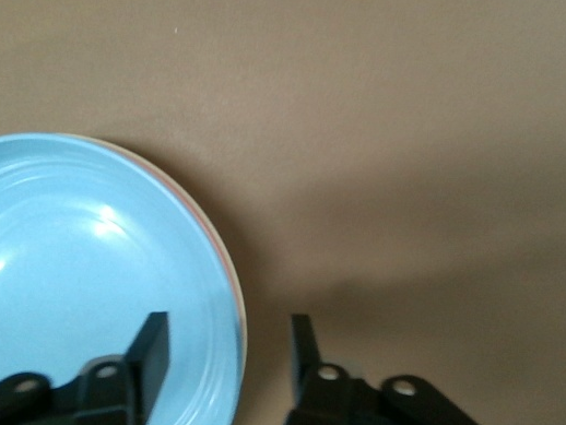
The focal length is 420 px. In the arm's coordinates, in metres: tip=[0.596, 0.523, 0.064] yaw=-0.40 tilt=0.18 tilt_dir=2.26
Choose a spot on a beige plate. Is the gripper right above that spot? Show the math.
Beige plate: pixel (238, 297)
Where the gripper would land: (246, 310)
Gap right in the picture ≈ -0.004 m
Gap up in the picture ≈ 0.006 m
Picture right, in the arm's axes = (cos(yaw), sin(yaw)) = (cos(-0.40), sin(-0.40)) = (0.921, -0.389)
Picture up, in the arm's axes = (-sin(yaw), cos(yaw)) = (0.389, 0.921)
Move = gap right × picture right + gap up × picture up = -0.004 × (0.921, -0.389) + 0.006 × (0.389, 0.921) = (-0.001, 0.007) m
Target = tip + move = (0.596, 0.523) + (-0.001, 0.007) = (0.595, 0.530) m
Distance to move = √((-0.001)² + 0.007²) = 0.007 m
Lined up (within 0.02 m)? 0.007 < 0.02, so yes
